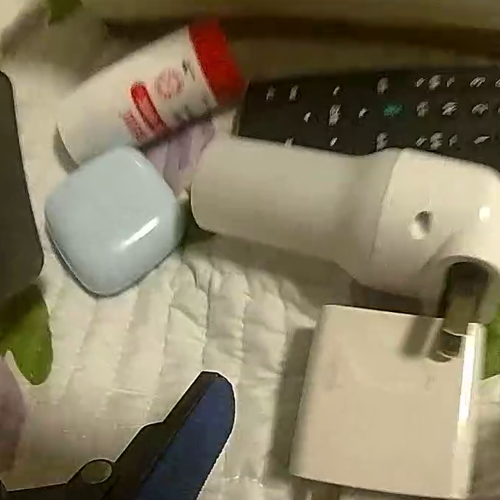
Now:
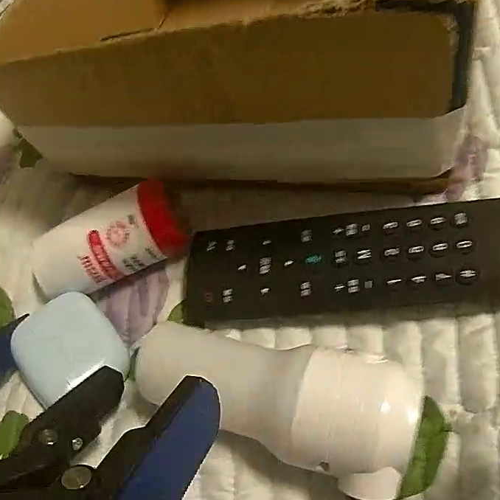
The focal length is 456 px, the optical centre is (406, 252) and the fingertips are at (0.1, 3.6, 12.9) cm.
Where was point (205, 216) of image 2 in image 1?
[262, 65]
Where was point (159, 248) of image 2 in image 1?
[214, 94]
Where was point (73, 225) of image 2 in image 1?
[113, 74]
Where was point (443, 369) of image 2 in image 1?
out of view
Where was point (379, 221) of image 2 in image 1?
[465, 77]
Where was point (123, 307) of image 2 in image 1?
[160, 164]
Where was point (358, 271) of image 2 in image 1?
[442, 125]
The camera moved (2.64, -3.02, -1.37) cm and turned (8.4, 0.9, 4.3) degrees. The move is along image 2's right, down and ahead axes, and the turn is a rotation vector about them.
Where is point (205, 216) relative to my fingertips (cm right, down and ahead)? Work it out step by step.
In image 1: (262, 65)
Lens distortion: too large to triangulate
Depth by eye ~ 19.7 cm
Right of the camera ~ -9.3 cm
Down from the camera ~ -1.7 cm
Offset = (right, down, depth) - fingertips = (-9.3, -1.7, 19.7) - (0.1, 3.6, 12.9) = (-9.4, -5.3, 6.8) cm
If I closed now, would that point be between the fingertips? no
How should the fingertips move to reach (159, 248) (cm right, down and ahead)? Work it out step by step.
In image 1: (214, 94)
Lens distortion: too large to triangulate
Depth by eye ~ 17.0 cm
Right of the camera ~ -10.3 cm
Down from the camera ~ -0.2 cm
Offset = (right, down, depth) - fingertips = (-10.3, -0.2, 17.0) - (0.1, 3.6, 12.9) = (-10.4, -3.8, 4.1) cm
If I closed now, would that point be between the fingertips? no
